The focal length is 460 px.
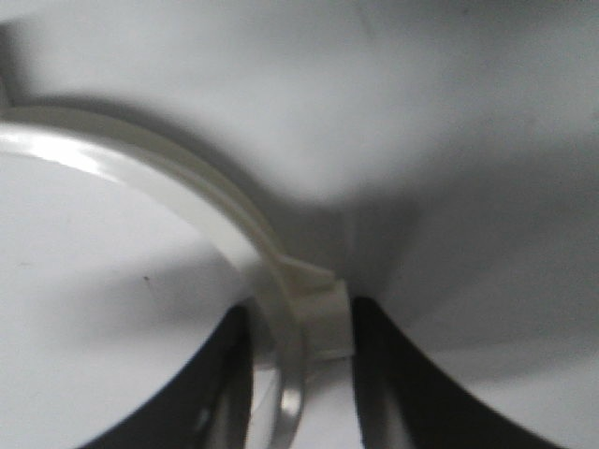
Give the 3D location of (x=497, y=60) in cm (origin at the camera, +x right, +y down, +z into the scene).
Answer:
(4.6, -3.5, 10.6)

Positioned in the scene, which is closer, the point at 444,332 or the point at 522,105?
the point at 522,105

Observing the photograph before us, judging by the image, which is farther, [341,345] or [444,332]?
[444,332]

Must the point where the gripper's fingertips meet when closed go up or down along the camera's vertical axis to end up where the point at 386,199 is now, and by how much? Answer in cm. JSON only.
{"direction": "up", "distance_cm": 3.5}

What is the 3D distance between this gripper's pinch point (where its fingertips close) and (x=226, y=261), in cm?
2.9

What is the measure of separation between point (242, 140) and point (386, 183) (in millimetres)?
37

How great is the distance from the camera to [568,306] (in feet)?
0.426

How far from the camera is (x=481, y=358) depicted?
135 millimetres

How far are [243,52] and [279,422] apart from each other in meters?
0.089

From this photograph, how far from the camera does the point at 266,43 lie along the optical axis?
0.102 metres

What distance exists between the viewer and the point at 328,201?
116mm

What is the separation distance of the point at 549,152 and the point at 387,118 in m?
0.042

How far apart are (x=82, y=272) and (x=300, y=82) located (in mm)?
74

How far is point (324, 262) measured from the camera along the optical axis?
0.121 meters

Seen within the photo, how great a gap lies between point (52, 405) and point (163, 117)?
9.2 centimetres

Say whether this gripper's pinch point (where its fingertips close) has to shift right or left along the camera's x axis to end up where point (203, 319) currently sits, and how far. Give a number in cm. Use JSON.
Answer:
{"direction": "left", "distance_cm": 2.8}

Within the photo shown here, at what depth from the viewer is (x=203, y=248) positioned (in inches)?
4.69

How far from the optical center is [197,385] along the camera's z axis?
0.254 feet

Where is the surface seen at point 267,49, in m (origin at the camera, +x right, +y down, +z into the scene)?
(-0.007, -0.037, 0.103)

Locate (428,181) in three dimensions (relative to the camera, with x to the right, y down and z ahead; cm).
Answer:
(3.3, -0.8, 11.6)

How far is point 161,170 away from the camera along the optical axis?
0.301ft

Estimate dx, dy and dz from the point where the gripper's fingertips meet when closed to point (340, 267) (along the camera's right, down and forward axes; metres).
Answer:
(0.009, -0.018, 0.006)

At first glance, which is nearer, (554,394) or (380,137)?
(380,137)

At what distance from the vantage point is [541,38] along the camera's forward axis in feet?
0.344
